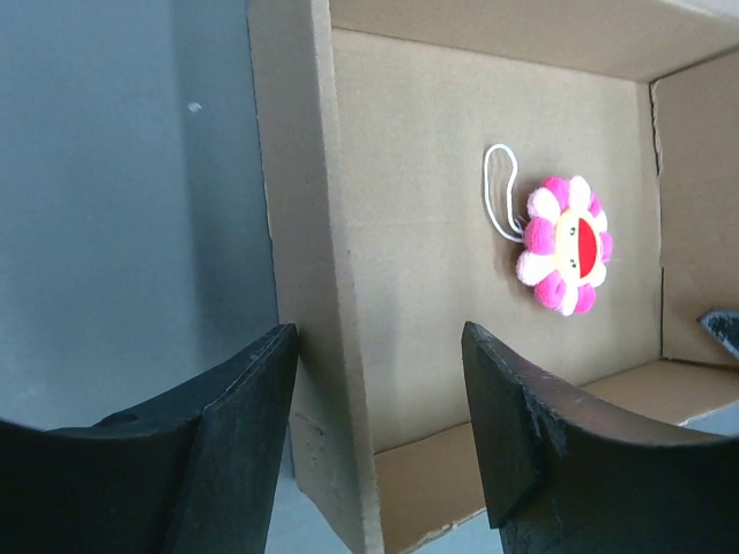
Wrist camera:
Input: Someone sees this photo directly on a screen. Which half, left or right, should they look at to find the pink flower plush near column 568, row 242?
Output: Right
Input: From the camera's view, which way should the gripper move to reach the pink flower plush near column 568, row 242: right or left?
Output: Right
